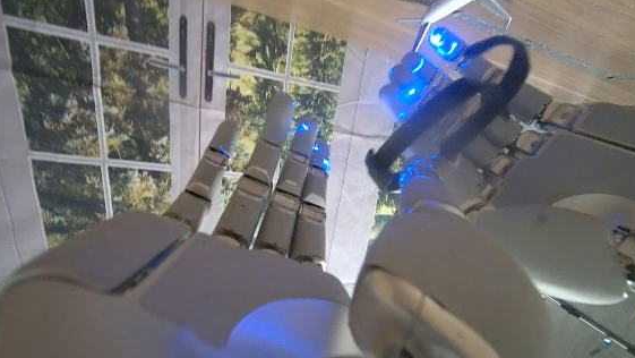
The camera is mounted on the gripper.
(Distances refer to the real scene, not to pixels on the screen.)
Query: How far would I have to move to get from point x=41, y=142 to point x=569, y=273 in a straight line? No need to be exact. Tell me briefly.
Result: ~682 mm
Query: Distance of point x=78, y=47 relative to point x=480, y=154? No need to be exact. Tell me briefly.
Result: Looks like 583 mm.
Query: For this image, determine the depth of point x=569, y=273. No need to be exact. Answer in a sentence.
Result: It's about 117 mm away.
Query: Tell me how far into the scene point x=344, y=276 sits, measured from the camera. No need to be exact. Tell me briefly.
Result: 676 mm, roughly.
Query: point x=580, y=184 further from lens than point x=41, y=142
(yes/no)
Result: no
Query: Which has the lower depth value, point x=480, y=154 or point x=78, y=47? Tell me briefly.
Result: Point x=480, y=154.
